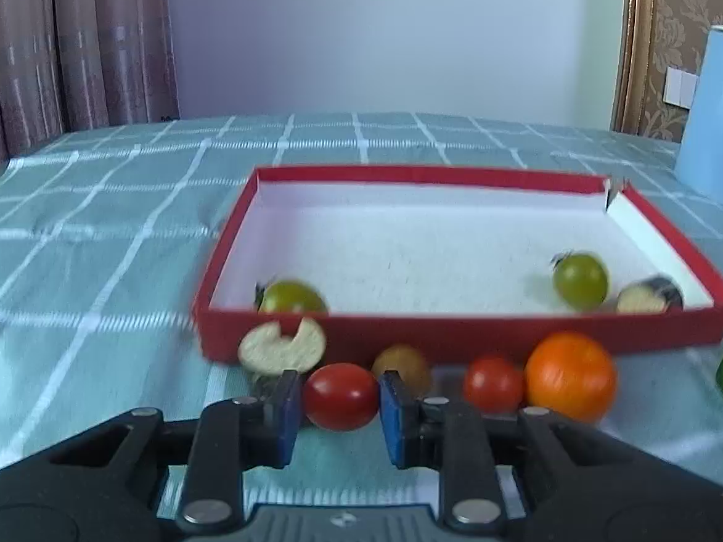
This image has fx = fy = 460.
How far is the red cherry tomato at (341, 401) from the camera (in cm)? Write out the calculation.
Real span ≈ 2.2 cm
Edges: (341, 363), (341, 430)
Apparent span = 430 - 363 = 67 px
Distance = focal length * real span / apparent span = 460 * 2.2 / 67 = 15.1 cm
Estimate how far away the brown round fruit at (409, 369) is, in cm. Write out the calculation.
Real span ≈ 2.5 cm
Edges: (379, 355), (431, 379)
Apparent span = sqrt((431 - 379)^2 + (379 - 355)^2) = 57 px
Distance = focal length * real span / apparent span = 460 * 2.5 / 57 = 20.2 cm
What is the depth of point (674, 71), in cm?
80.9
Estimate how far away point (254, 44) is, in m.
1.13
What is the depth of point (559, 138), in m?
0.60
